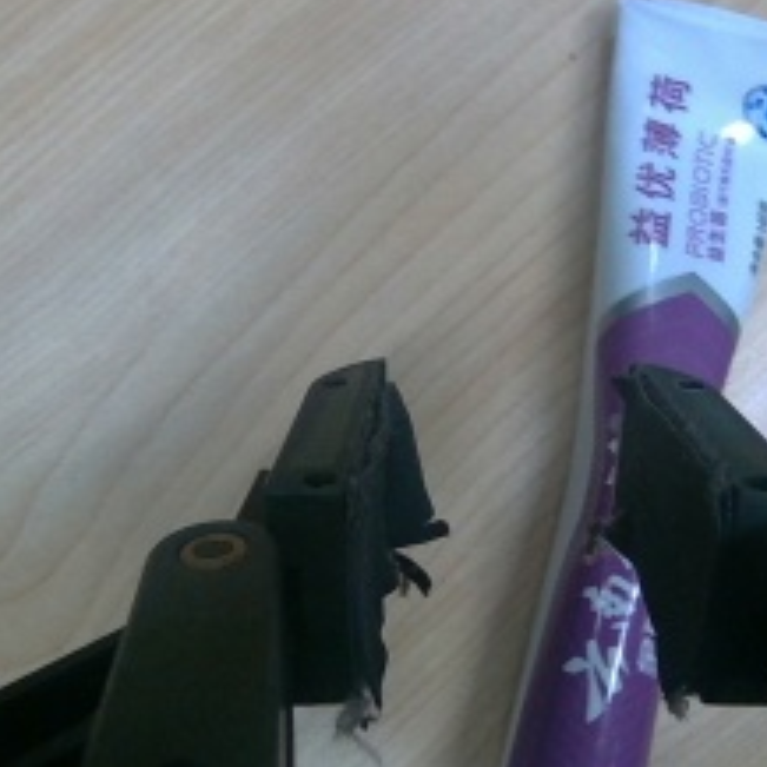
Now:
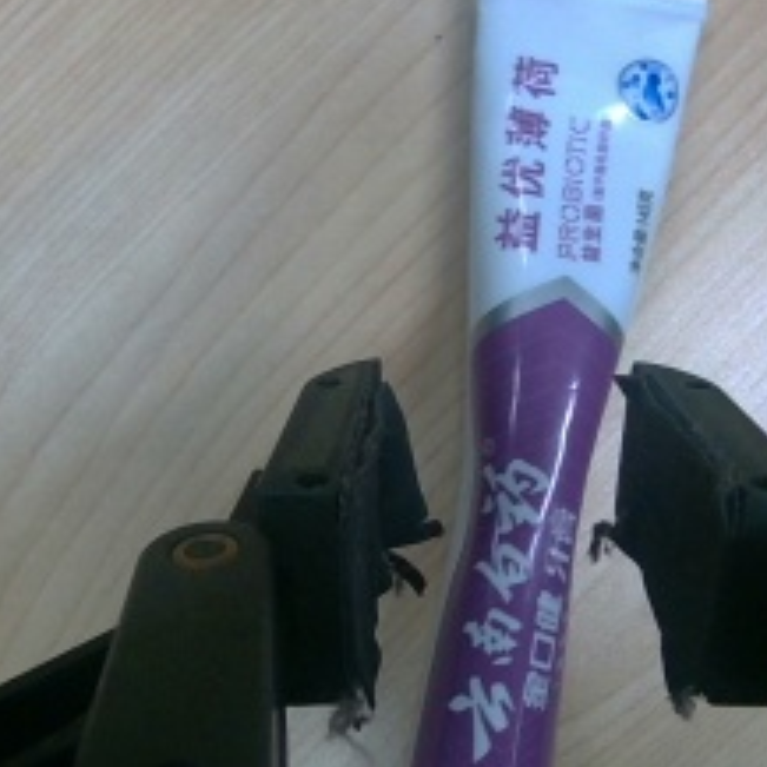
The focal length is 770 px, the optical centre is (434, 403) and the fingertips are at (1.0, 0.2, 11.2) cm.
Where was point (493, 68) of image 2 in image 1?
[630, 84]
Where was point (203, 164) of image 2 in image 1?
[347, 156]
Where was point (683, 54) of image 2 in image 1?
out of view
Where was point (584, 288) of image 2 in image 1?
[709, 284]
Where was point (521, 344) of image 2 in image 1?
[648, 332]
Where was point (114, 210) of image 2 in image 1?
[263, 192]
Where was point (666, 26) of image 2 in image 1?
out of view
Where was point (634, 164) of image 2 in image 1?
[755, 177]
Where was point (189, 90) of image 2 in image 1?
[341, 88]
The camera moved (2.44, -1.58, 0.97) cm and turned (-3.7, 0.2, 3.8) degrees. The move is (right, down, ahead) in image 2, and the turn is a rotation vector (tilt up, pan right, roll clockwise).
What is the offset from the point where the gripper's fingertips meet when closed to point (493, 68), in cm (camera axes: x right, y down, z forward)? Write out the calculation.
Match in image 1: (630, 84)
Lens distortion: small
Without the rotation = (630, 84) rotated by (3.7, -0.2, -3.8) degrees = (609, 12)
Parallax in x = 609 - 493 = 116 px
Pixels from centre = 609 - 434 = 175 px
Depth = (focal length * move right - pixels from centre * move ahead) / parallax = (770 * 2.44 - 175 * 0.97) / 116 = (1878.8 - 169.75) / 116 = 1709.05 / 116 = 14.7 cm
Right of the camera = (x - centre x) * depth / focal length = (493 - 434) * 14.7 / 770 = 1.1 cm
Down from the camera = (y - centre y) * depth / focal length = (68 - 403) * 14.7 / 770 = -6.4 cm
Offset = (right, down, depth) - fingertips = (1.1, -6.4, 14.7) - (1.0, 0.2, 11.2) = (0.1, -6.6, 3.5) cm
If I closed now, would that point be between the fingertips? no
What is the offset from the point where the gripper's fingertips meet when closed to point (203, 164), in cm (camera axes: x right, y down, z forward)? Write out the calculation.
Match in image 1: (347, 156)
Lens distortion: small
Without the rotation = (347, 156) rotated by (3.7, -0.2, -3.8) degrees = (324, 106)
Parallax in x = 324 - 203 = 121 px
Pixels from centre = 324 - 434 = -110 px
Depth = (focal length * move right - pixels from centre * move ahead) / parallax = (770 * 2.44 - (-110) * 0.97) / 121 = (1878.8 - (-106.7)) / 121 = 1985.5 / 121 = 16.4 cm
Right of the camera = (x - centre x) * depth / focal length = (203 - 434) * 16.4 / 770 = -4.9 cm
Down from the camera = (y - centre y) * depth / focal length = (164 - 403) * 16.4 / 770 = -5.1 cm
Offset = (right, down, depth) - fingertips = (-4.9, -5.1, 16.4) - (1.0, 0.2, 11.2) = (-5.9, -5.3, 5.2) cm
If I closed now, would that point be between the fingertips? no
